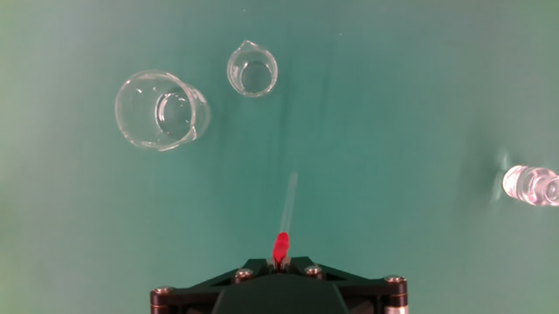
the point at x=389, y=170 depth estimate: 21 inches
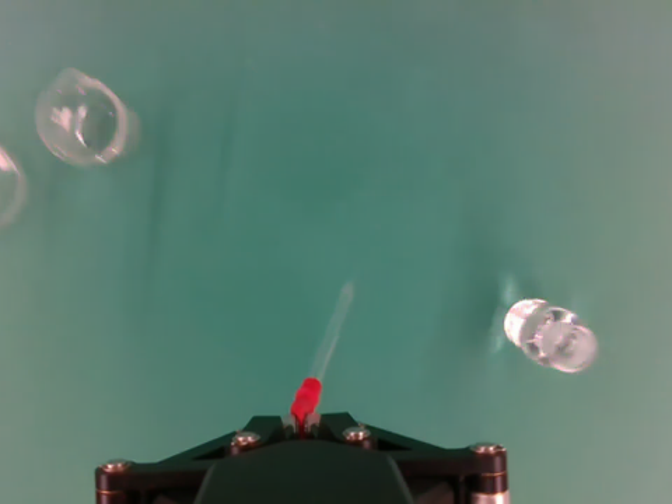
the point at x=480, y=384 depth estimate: 22 inches
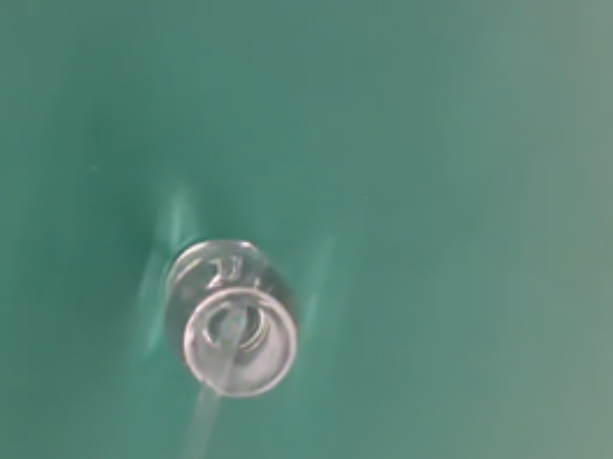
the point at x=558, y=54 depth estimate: 16 inches
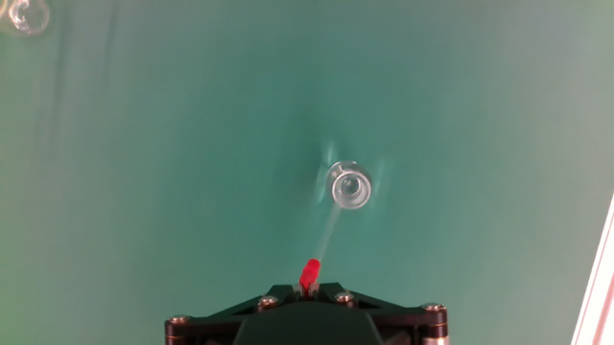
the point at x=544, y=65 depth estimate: 18 inches
